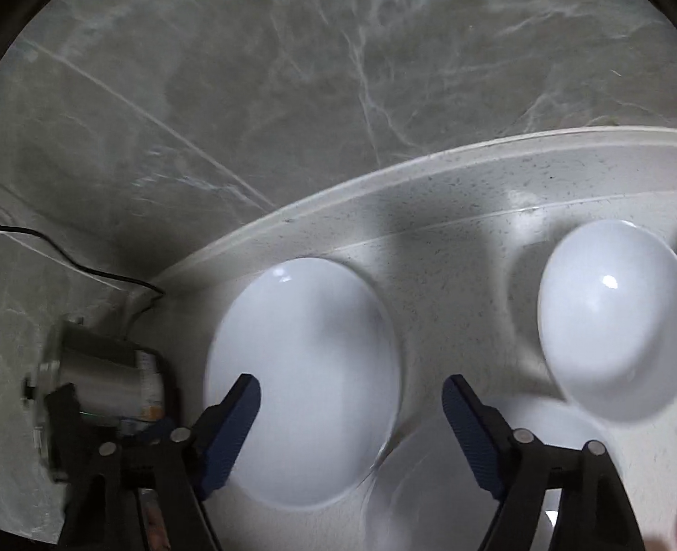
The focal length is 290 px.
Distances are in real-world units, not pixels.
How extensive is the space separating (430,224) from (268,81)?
154mm

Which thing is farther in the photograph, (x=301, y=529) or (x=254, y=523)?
(x=254, y=523)

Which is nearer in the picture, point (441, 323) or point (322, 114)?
point (322, 114)

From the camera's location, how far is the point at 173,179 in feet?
0.668

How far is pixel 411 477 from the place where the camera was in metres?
0.141

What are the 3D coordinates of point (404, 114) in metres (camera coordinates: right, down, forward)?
(0.038, -0.099, 0.149)

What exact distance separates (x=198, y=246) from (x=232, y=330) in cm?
10.7

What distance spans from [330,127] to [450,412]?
0.559 ft

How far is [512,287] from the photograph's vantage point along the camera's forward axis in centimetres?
15.7

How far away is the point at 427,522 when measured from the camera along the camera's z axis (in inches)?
4.74

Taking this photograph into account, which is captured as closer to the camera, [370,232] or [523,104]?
[523,104]

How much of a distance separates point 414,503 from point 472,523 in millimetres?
42

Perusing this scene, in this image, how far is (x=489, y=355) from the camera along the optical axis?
14.9cm

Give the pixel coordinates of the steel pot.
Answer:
(94,380)

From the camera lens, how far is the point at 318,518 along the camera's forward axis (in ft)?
0.516

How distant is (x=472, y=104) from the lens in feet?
0.435

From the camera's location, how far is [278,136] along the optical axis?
172mm

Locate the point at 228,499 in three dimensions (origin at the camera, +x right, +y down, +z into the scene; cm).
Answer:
(-11.9, 22.8, 20.9)
